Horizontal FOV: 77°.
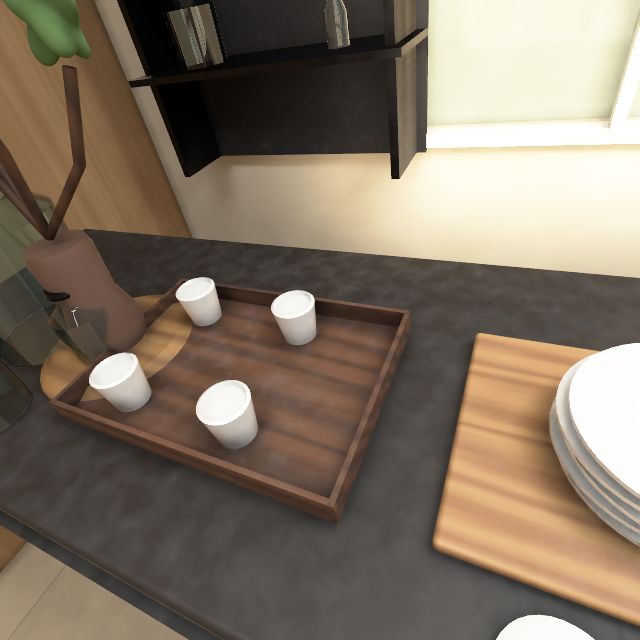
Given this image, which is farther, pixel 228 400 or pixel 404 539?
pixel 228 400

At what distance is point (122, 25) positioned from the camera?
4.736 feet

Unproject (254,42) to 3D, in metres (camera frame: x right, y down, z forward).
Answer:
(-0.202, -0.856, 1.232)

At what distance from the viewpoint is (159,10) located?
1212 millimetres

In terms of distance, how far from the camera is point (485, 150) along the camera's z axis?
48.64 inches

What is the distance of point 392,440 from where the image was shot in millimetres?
572

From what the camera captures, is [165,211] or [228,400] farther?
[165,211]

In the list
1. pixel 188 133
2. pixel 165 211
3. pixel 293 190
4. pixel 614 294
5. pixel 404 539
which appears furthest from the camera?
pixel 165 211

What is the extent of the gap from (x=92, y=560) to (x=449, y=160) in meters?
1.344

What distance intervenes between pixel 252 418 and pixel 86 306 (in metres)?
0.384

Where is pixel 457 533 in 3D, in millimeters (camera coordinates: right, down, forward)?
(155, 240, 449)

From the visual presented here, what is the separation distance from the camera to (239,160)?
1622mm

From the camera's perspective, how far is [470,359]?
2.167 feet

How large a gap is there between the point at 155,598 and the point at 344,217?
1379 millimetres

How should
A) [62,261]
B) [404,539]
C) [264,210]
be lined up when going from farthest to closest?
[264,210] → [62,261] → [404,539]

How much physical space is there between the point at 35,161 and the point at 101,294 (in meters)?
0.958

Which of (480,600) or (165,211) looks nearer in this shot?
(480,600)

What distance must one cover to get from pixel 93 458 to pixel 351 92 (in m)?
1.172

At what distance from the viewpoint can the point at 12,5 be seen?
437 millimetres

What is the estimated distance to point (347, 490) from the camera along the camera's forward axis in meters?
0.506

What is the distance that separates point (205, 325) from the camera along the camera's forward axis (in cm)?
81.2

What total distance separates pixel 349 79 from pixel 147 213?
1057 mm

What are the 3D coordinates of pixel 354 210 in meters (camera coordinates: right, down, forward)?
(0.135, -0.428, 1.560)
